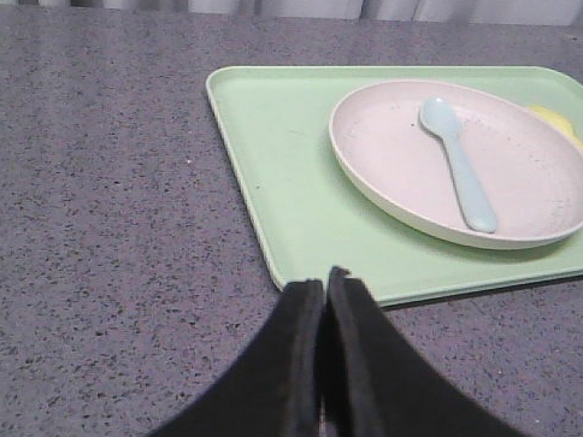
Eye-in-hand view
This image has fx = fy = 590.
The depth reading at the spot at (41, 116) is 43 centimeters.
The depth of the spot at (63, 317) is 31 centimeters.
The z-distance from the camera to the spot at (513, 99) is 56 centimeters.
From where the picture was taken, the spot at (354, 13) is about 67 centimeters away.
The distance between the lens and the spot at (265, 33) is 60 centimeters.
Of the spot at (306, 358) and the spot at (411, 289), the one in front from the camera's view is the spot at (306, 358).
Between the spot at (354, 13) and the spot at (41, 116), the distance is 38 centimeters.
